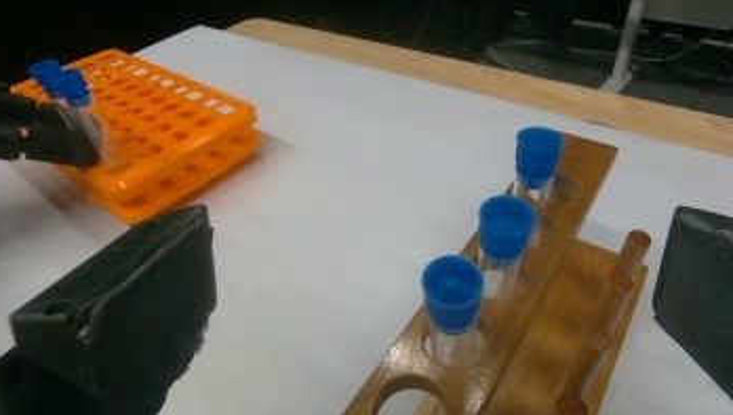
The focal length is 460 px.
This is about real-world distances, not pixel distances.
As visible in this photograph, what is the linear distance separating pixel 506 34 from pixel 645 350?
204.2 cm

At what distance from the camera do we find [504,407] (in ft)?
0.67

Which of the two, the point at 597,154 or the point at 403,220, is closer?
the point at 597,154

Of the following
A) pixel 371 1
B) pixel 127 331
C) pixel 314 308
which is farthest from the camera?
pixel 371 1

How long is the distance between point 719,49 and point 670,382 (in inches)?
80.74

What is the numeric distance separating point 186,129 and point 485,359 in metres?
0.29

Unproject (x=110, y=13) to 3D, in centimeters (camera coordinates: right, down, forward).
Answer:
(-60.1, -45.7, 108.7)

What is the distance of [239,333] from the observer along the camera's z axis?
0.27 m

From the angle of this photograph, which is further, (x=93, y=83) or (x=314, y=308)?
(x=93, y=83)

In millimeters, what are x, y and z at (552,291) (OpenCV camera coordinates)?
(101, 45, 243)

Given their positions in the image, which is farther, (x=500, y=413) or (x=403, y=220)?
(x=403, y=220)

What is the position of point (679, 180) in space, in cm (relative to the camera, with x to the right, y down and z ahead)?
(22.5, -2.0, 31.7)

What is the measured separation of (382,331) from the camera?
0.26 meters

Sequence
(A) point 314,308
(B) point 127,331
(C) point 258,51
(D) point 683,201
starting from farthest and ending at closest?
(C) point 258,51 > (D) point 683,201 > (A) point 314,308 > (B) point 127,331

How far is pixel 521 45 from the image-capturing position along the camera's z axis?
1935 millimetres

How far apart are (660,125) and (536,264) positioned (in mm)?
322

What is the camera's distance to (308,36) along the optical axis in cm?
63.8

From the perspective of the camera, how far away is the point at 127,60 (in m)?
0.46

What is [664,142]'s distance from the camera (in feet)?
1.15

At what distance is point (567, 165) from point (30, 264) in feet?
1.15

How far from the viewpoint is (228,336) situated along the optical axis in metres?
0.27

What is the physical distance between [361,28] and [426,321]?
64.21 inches

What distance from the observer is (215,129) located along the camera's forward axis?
34.7 centimetres
